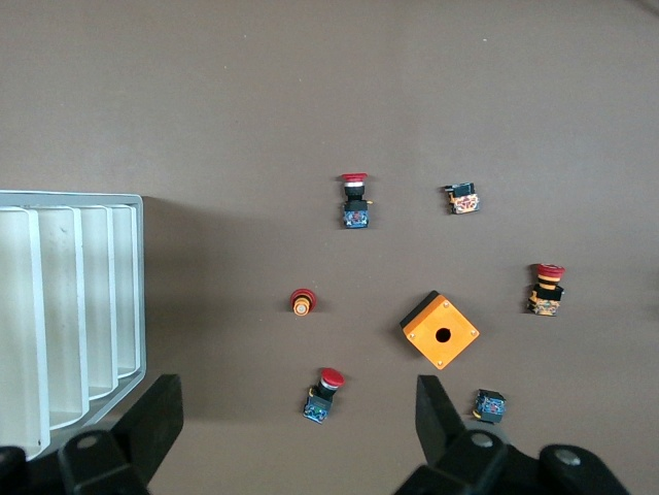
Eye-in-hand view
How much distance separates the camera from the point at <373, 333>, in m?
0.623 m
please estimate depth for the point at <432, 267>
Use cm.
61.0 cm
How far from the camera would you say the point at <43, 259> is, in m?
0.437 m
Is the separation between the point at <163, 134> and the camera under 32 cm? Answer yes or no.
no
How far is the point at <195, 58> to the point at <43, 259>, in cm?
33.7 cm
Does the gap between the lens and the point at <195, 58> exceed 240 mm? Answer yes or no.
yes
